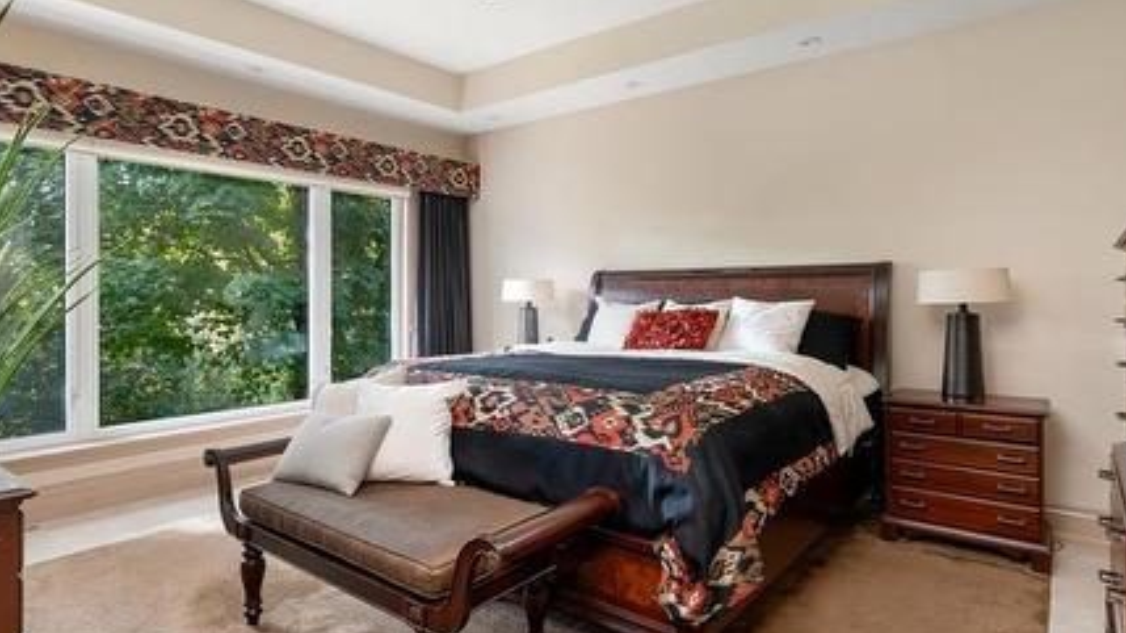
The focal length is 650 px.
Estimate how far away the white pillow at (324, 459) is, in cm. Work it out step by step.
Edges: (274, 479), (390, 417)
Actual size ~ 44.6 cm
Size in pixels = sqrt((390 - 274)**2 + (479 - 417)**2) = 132 px
Distance from the camera = focal length * actual size / size in pixels = 650 * 44.6 / 132 = 219.6 cm
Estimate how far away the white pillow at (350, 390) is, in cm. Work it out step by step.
Edges: (311, 407), (406, 378)
Actual size ~ 38.3 cm
Size in pixels = sqrt((406 - 311)**2 + (407 - 378)**2) = 99 px
Distance from the camera = focal length * actual size / size in pixels = 650 * 38.3 / 99 = 251.5 cm
